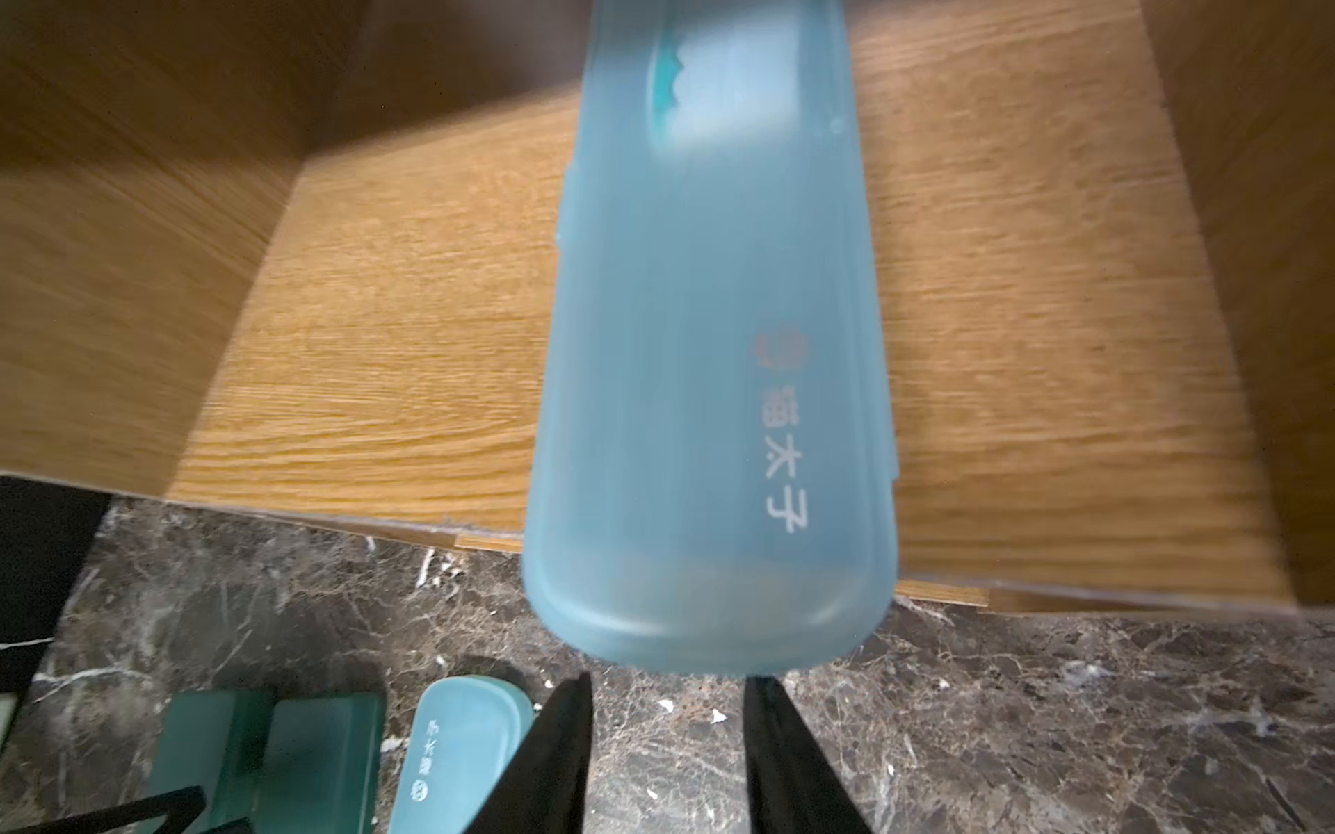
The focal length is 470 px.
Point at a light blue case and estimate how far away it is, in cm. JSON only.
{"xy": [734, 224], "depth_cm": 11.1}
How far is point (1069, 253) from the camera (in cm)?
10.2
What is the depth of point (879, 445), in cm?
8.7
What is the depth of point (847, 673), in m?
0.23
